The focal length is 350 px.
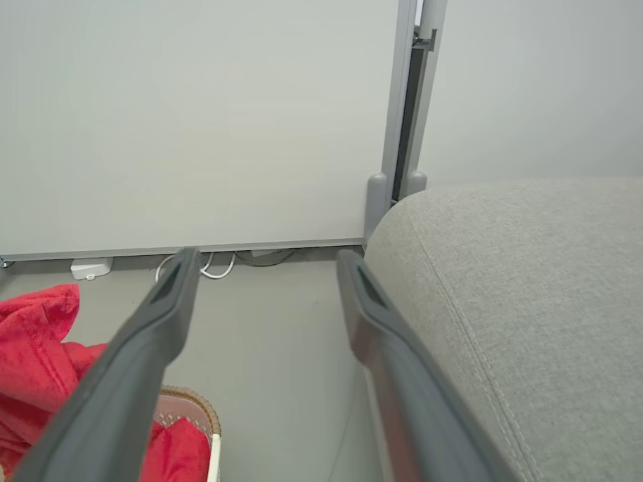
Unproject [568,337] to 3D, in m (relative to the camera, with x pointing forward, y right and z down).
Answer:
(0.239, 0.159, 0.063)

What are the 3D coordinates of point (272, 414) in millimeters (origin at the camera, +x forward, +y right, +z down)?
(548, -81, 284)

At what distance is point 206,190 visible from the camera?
2.345 ft

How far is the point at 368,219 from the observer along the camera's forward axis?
80.0 centimetres

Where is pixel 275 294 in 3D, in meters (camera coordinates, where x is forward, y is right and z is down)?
(0.777, -0.108, 0.124)

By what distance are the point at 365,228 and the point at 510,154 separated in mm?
326

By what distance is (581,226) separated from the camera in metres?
0.336

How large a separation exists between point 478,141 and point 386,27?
0.291 metres

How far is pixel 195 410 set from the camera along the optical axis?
39.9cm

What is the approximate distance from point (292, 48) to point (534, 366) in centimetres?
57.4

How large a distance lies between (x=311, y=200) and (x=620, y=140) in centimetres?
63.7

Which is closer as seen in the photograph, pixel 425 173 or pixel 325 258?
pixel 425 173

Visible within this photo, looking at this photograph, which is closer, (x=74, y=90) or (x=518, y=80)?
(x=74, y=90)

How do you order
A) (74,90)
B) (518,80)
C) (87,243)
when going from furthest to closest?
(87,243) > (518,80) > (74,90)

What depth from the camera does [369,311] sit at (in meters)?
0.081

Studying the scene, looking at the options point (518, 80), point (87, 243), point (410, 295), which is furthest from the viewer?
point (87, 243)

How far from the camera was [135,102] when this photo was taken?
0.597m

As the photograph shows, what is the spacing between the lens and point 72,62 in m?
0.544

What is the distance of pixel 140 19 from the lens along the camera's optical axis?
1.728ft

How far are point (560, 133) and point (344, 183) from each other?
1.420ft

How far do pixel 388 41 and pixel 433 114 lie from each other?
160 mm

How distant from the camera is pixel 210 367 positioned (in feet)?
2.005

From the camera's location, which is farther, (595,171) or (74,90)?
(595,171)
